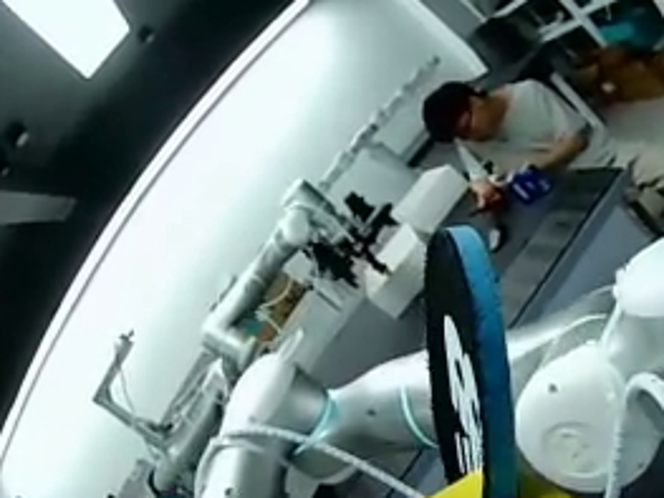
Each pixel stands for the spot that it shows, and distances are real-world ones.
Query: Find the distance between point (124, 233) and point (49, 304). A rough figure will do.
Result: 1.1 metres
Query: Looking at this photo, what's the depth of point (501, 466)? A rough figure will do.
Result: 0.1 metres
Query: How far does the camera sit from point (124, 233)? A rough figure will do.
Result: 4.6 metres
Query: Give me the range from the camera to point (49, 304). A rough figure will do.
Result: 4.6 metres
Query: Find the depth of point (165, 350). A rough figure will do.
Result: 4.7 metres
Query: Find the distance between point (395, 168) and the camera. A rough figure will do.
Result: 4.2 metres
